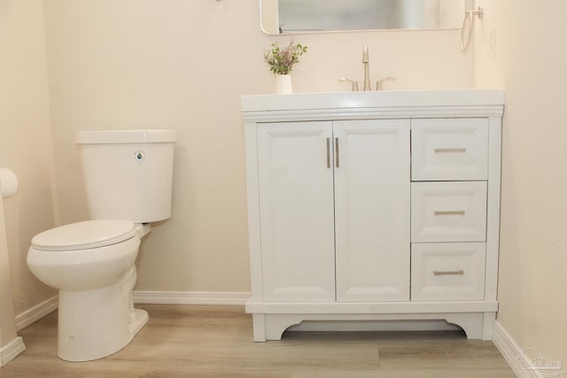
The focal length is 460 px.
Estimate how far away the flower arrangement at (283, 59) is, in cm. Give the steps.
Edge pixels: (264, 52), (306, 52)
True size ≈ 18.0 cm
Size in pixels = 306 - 264 = 42 px
Depth = focal length · true size / size in pixels = 460 · 18.0 / 42 = 197.1 cm
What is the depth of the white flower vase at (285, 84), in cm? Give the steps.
Edge pixels: (284, 74), (284, 94)
True size ≈ 8.5 cm
Size in pixels = 94 - 74 = 20 px
Depth = focal length · true size / size in pixels = 460 · 8.5 / 20 = 195.5 cm
